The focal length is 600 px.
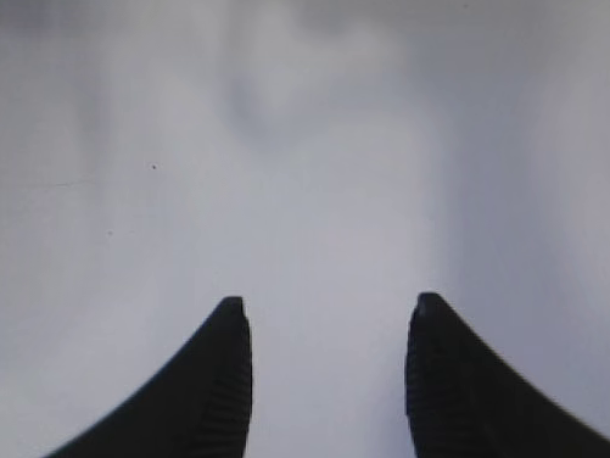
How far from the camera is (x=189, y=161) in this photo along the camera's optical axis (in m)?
0.30

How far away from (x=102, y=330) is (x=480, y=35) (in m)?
0.24

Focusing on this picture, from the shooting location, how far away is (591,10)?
0.845 feet

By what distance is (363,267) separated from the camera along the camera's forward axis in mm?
303

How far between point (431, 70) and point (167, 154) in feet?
0.45

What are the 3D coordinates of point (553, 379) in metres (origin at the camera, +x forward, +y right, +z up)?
(0.305, 0.126, -0.076)

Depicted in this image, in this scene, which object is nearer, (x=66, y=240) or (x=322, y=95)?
(x=322, y=95)

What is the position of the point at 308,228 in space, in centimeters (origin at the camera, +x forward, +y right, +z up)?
(30.2, 0.2, 0.0)

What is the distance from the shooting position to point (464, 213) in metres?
0.29

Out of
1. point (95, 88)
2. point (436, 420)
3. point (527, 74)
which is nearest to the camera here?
point (436, 420)

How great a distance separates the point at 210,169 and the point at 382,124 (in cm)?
8.9

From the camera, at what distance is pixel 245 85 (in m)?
0.29

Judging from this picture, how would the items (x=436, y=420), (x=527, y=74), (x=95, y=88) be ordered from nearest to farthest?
(x=436, y=420) → (x=527, y=74) → (x=95, y=88)

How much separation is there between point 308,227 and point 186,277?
70mm

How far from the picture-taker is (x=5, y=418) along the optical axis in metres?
0.35

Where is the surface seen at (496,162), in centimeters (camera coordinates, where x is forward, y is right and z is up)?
(28.1, 9.1, 3.2)

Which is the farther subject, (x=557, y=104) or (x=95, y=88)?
(x=95, y=88)

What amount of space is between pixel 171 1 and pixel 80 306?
166mm

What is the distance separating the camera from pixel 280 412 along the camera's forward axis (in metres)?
0.33

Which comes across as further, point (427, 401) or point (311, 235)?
point (311, 235)

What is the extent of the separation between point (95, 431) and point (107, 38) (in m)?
0.25

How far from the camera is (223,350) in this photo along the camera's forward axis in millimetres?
96

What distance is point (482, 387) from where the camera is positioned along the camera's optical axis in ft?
0.27
